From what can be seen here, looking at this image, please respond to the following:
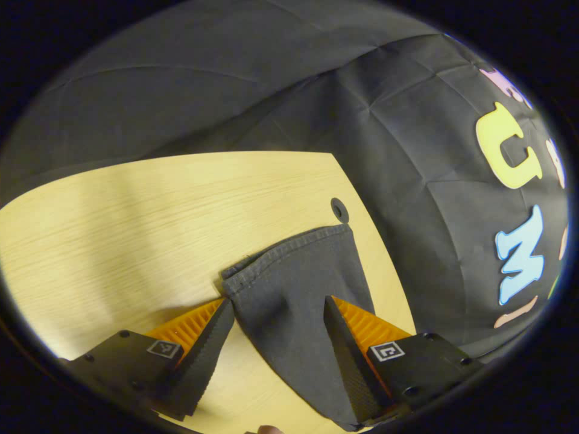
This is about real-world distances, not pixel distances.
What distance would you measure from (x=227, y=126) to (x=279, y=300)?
39.00 inches

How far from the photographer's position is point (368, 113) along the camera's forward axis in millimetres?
681

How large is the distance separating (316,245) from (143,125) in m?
0.787

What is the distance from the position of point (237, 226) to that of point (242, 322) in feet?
0.387

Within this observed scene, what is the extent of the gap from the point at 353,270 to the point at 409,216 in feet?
1.627

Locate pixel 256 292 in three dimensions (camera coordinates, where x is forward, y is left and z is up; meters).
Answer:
(0.178, 0.033, -0.086)

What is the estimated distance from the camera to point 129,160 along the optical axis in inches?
24.39

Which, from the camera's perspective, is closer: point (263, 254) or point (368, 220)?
point (263, 254)

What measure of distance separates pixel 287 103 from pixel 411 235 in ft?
3.136

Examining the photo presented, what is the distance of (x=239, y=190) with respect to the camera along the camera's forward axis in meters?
0.241

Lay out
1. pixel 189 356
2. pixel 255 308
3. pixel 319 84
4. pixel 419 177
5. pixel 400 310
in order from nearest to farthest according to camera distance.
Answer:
pixel 189 356, pixel 255 308, pixel 400 310, pixel 419 177, pixel 319 84

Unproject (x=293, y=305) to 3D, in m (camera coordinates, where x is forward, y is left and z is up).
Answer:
(0.202, -0.005, -0.117)

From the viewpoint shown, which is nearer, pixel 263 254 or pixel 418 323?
pixel 263 254

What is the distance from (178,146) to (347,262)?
948 mm

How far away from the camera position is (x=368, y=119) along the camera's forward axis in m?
0.687

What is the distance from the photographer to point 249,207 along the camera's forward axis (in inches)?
9.45

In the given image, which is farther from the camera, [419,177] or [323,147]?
[323,147]

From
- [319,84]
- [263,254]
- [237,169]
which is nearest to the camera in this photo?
[263,254]

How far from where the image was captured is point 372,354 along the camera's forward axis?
0.199 feet

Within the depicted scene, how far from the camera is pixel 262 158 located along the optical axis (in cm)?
30.4

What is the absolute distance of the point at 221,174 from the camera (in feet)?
0.756

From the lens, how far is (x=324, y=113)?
80.1 cm

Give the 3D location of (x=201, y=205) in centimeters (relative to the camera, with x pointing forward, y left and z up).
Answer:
(19.1, 9.5, 1.4)
